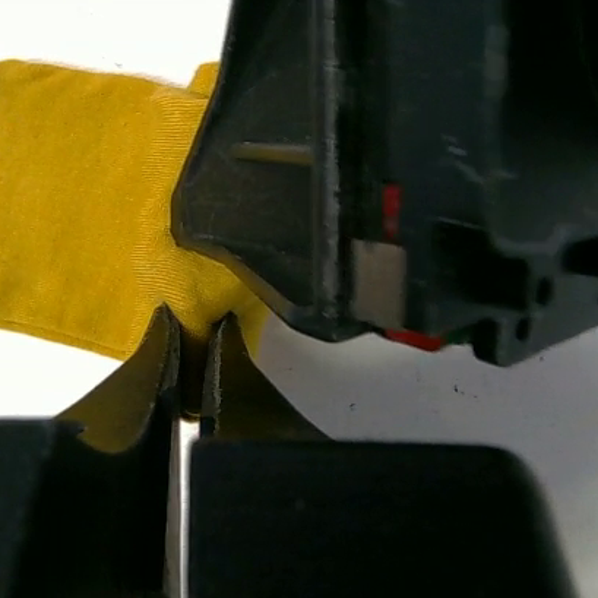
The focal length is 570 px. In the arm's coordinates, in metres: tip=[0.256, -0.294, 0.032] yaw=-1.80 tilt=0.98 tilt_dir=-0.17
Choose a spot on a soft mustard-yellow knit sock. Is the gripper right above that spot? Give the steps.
Soft mustard-yellow knit sock: at (46, 167)
Where the gripper would land: (215, 321)
Offset right in the picture ≈ -0.053 m
Offset up in the picture ≈ 0.046 m
Picture right, in the arm's axes = (cos(yaw), sin(yaw)) = (cos(-1.80), sin(-1.80)) = (-0.227, -0.974)
Picture up, in the arm's axes = (-sin(yaw), cos(yaw)) = (0.974, -0.227)
Move = offset right * picture right + offset up * picture up = -0.053 * (-0.227, -0.974) + 0.046 * (0.974, -0.227) = (0.057, 0.041) m
Target = tip + move = (0.256, -0.294) + (0.057, 0.041) = (0.313, -0.253) m
Length of the move = sqrt(0.057^2 + 0.041^2) = 0.070 m
Lined up (within 0.02 m)? 0.070 >= 0.02, so no
